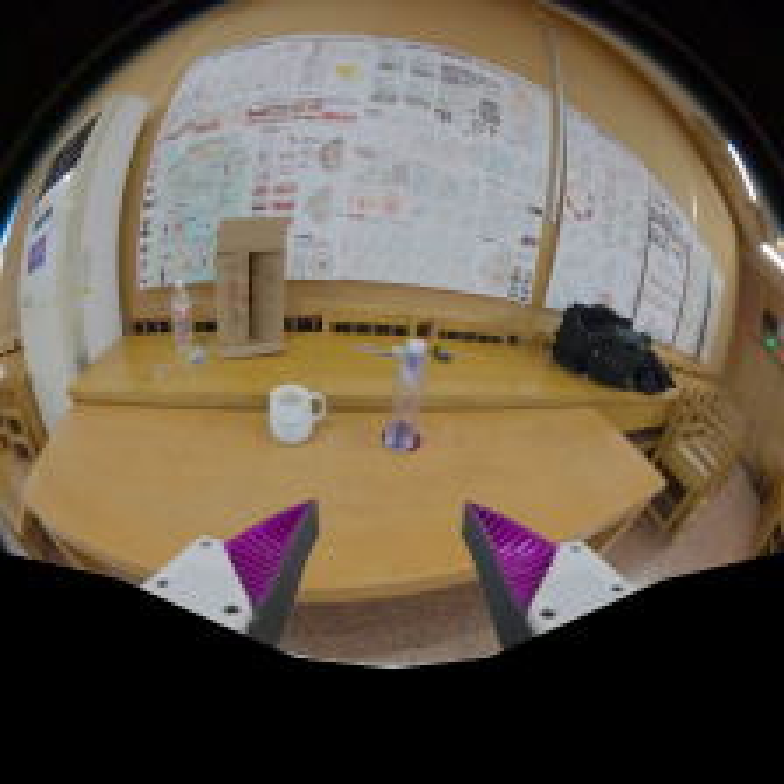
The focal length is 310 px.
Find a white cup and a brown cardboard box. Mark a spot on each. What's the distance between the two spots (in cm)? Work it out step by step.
White cup: at (292, 418), depth: about 56.7 cm
Brown cardboard box: at (250, 250), depth: about 75.6 cm
Gap in the image plane: about 51.4 cm
Depth gap = 75.6 - 56.7 = 18.9 cm
Distance = sqrt(gap in the image plane^2 + depth gap^2) = sqrt(51.4^2 + 18.9^2) = 54.8 cm
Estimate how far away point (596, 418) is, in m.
0.894
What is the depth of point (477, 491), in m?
0.562
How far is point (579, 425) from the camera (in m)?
0.839
